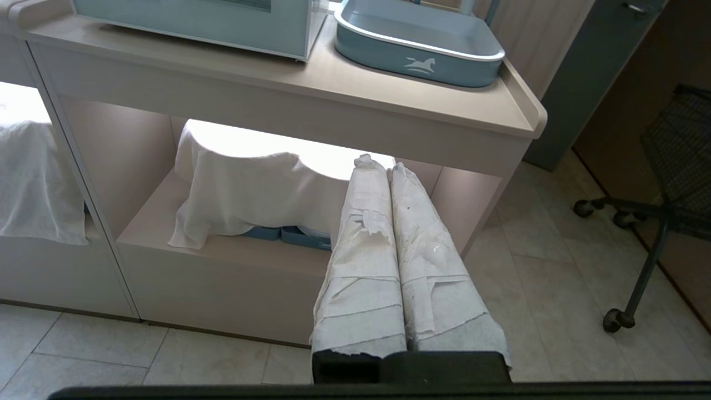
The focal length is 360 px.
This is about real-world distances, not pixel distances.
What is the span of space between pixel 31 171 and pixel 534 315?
169.0cm

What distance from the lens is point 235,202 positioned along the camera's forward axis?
87.8cm

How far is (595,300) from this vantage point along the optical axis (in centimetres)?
157.7

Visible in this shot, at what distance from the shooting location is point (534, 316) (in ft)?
4.80

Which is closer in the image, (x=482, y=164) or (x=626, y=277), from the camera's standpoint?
(x=482, y=164)

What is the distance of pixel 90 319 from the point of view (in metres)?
1.12

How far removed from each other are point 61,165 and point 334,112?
2.277 ft

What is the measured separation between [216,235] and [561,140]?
208.6cm

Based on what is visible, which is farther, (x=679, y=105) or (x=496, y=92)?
(x=679, y=105)

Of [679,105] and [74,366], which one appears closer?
[74,366]

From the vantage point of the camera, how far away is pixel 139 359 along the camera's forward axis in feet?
3.51

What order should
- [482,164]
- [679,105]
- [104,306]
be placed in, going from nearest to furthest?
[482,164] < [104,306] < [679,105]

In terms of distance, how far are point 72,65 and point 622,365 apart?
188.7 centimetres

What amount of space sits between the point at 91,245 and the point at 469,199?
92.1 cm

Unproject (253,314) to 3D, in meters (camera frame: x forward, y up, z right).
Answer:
(1.052, -0.329, -0.302)

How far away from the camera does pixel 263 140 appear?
0.86 m

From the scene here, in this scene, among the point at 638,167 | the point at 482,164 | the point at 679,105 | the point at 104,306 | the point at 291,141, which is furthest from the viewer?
the point at 638,167

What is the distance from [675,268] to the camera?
1.72m

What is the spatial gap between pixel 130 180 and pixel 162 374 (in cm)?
57.9

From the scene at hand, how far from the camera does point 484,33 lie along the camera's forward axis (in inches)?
33.68

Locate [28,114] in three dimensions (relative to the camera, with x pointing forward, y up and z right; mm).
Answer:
(837, 200, -766)

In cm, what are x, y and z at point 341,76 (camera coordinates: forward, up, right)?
(63.1, 21.6, -2.8)

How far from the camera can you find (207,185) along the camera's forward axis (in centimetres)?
85.8
